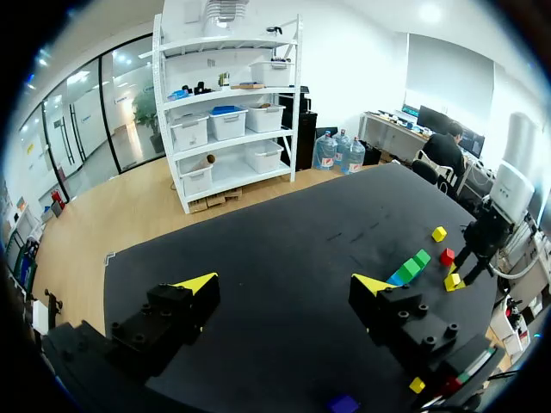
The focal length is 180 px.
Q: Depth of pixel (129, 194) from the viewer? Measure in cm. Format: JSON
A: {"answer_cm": 164.7}
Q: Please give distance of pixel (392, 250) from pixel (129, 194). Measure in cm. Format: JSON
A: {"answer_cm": 254.1}
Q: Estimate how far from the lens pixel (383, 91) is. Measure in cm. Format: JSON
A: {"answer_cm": 215.4}
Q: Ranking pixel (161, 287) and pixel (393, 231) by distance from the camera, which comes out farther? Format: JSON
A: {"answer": "pixel (393, 231)"}
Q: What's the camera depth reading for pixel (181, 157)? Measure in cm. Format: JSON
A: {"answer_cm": 116.2}
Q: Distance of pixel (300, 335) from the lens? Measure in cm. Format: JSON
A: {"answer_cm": 22.4}
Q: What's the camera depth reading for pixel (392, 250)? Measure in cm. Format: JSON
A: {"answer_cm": 35.3}
